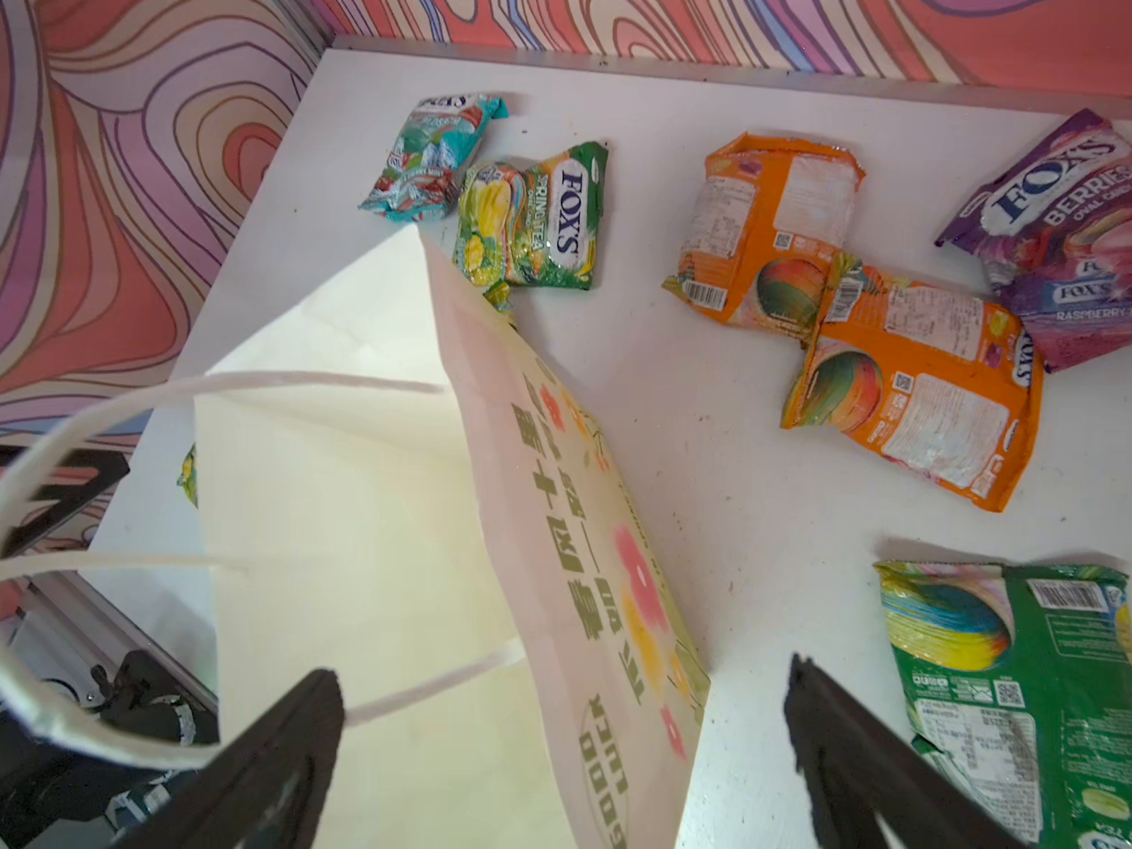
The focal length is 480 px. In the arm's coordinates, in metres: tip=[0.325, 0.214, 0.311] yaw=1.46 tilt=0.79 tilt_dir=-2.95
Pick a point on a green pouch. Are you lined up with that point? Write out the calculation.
Green pouch: pixel (1015, 656)
Spot straight below the gripper: (665, 599)
Offset right in the picture ≈ 0.201 m
Offset up in the picture ≈ -0.026 m
Picture right, in the arm's axes = (cos(yaw), sin(yaw)) = (cos(1.46), sin(1.46)) = (0.111, 0.994)
Picture up, in the arm's axes = (-sin(yaw), cos(yaw)) = (-0.994, 0.111)
Move = offset right × picture right + offset up × picture up = 0.201 × (0.111, 0.994) + (-0.026) × (-0.994, 0.111) = (0.048, 0.197) m
Goal = tip + move = (0.325, 0.214) + (0.048, 0.197) = (0.373, 0.411) m
Length of the move = √(0.048² + 0.197²) = 0.203 m
Lined up (within 0.02 m)? 0.203 ≥ 0.02, so no
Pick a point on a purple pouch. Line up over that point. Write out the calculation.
Purple pouch: pixel (1100, 257)
Spot straight below the gripper: (665, 599)
Offset right in the picture ≈ 0.286 m
Offset up in the picture ≈ 0.195 m
Picture right, in the arm's axes = (cos(yaw), sin(yaw)) = (cos(1.46), sin(1.46)) = (0.111, 0.994)
Picture up, in the arm's axes = (-sin(yaw), cos(yaw)) = (-0.994, 0.111)
Move = offset right × picture right + offset up × picture up = 0.286 × (0.111, 0.994) + 0.195 × (-0.994, 0.111) = (-0.162, 0.306) m
Goal = tip + move = (0.325, 0.214) + (-0.162, 0.306) = (0.163, 0.520) m
Length of the move = √((-0.162)² + 0.306²) = 0.346 m
Lined up already (within 0.02 m)? 0.346 ≥ 0.02, so no
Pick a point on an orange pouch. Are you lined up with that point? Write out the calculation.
Orange pouch: pixel (920, 373)
Spot straight below the gripper: (665, 599)
Offset right in the picture ≈ 0.182 m
Offset up in the picture ≈ 0.138 m
Picture right, in the arm's axes = (cos(yaw), sin(yaw)) = (cos(1.46), sin(1.46)) = (0.111, 0.994)
Picture up, in the arm's axes = (-sin(yaw), cos(yaw)) = (-0.994, 0.111)
Move = offset right × picture right + offset up × picture up = 0.182 × (0.111, 0.994) + 0.138 × (-0.994, 0.111) = (-0.117, 0.196) m
Goal = tip + move = (0.325, 0.214) + (-0.117, 0.196) = (0.208, 0.410) m
Length of the move = √((-0.117)² + 0.196²) = 0.228 m
Lined up (within 0.02 m)? 0.228 ≥ 0.02, so no
